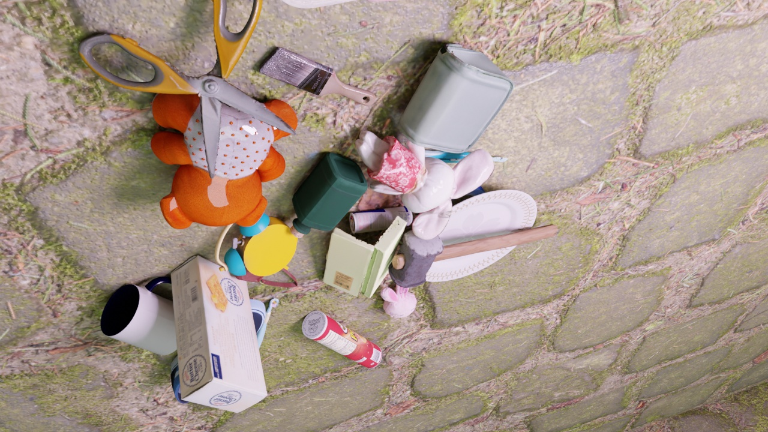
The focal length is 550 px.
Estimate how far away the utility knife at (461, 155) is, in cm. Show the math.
Edges: (425, 155), (507, 160)
True size across the line of sight ≈ 12.2 cm
Apparent size = √((507 − 425)² + (160 − 155)²) = 82 px
Distance from the camera = focal length × true size / apparent size = 550 × 12.2 / 82 = 81.8 cm
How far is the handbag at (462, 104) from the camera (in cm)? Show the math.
Edges: (481, 52), (425, 148)
True size across the line of sight ≈ 14.0 cm
Apparent size = √((481 − 425)² + (148 − 52)²) = 111 px
Distance from the camera = focal length × true size / apparent size = 550 × 14.0 / 111 = 69.4 cm
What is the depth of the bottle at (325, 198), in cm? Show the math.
Edges: (354, 160), (299, 232)
True size across the line of sight ≈ 12.5 cm
Apparent size = √((354 − 299)² + (232 − 160)²) = 91 px
Distance from the camera = focal length × true size / apparent size = 550 × 12.5 / 91 = 75.5 cm
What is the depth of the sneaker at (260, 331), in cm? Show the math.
Edges: (172, 387), (271, 311)
True size across the line of sight ≈ 21.2 cm
Apparent size = √((271 − 172)² + (387 − 311)²) = 125 px
Distance from the camera = focal length × true size / apparent size = 550 × 21.2 / 125 = 93.3 cm
